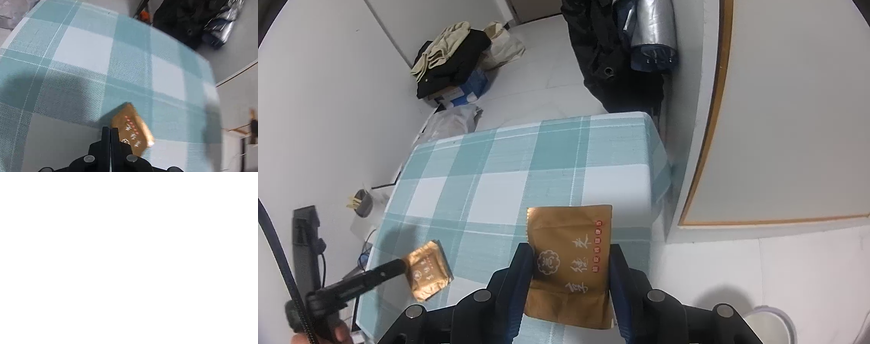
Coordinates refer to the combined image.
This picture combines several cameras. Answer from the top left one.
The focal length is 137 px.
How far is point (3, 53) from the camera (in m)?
0.131
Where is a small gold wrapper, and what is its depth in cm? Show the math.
Position in the image: (132, 132)
Opposite edges: (118, 111), (145, 150)
Size in the image = sqrt((145 - 118)^2 + (150 - 111)^2) = 47 px
Physical size ≈ 5.1 cm
Distance = focal length * physical size / size in the image = 137 * 5.1 / 47 = 14.9 cm
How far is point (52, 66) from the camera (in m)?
0.151
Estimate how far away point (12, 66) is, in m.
0.132
